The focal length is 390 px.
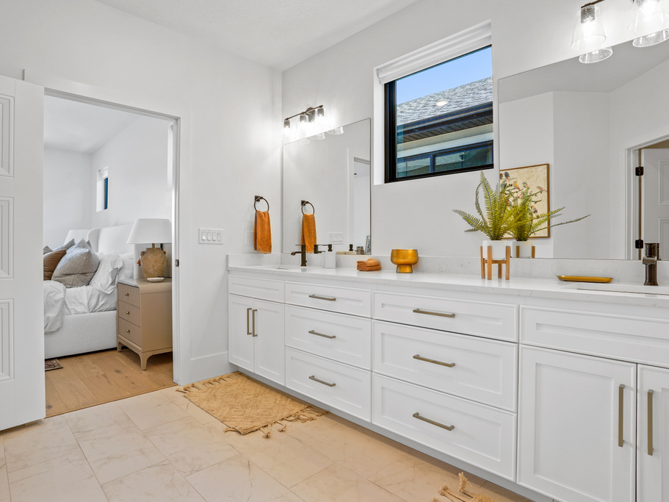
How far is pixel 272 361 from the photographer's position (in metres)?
2.51

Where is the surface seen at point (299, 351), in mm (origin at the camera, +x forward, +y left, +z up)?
(2315, 204, -593)

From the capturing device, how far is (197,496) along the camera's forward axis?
153 cm

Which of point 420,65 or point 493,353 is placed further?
point 420,65

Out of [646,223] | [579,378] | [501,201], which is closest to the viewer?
[579,378]

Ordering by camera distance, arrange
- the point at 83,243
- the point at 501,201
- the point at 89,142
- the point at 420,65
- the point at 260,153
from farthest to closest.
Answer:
the point at 89,142 > the point at 83,243 > the point at 260,153 > the point at 420,65 > the point at 501,201

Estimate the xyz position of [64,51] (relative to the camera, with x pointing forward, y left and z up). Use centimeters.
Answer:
(225, 155, 115)

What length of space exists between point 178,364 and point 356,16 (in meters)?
2.65

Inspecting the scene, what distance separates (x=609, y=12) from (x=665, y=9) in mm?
208

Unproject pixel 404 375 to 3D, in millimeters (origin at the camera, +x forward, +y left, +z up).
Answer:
(1783, -316, -563)

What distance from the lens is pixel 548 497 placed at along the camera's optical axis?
1439mm

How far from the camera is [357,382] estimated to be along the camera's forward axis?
1989 millimetres

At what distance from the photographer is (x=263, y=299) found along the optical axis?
260 cm

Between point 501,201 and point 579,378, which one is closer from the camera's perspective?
point 579,378

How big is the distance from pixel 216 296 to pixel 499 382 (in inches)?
82.5

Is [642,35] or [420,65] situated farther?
[420,65]

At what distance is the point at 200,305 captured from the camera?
9.35 ft

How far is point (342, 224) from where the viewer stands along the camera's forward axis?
9.23ft

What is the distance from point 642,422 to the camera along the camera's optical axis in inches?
46.9

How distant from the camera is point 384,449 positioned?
6.18 ft

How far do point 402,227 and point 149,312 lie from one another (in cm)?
209

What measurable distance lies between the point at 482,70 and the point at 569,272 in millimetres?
1188

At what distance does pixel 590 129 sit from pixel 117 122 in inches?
201
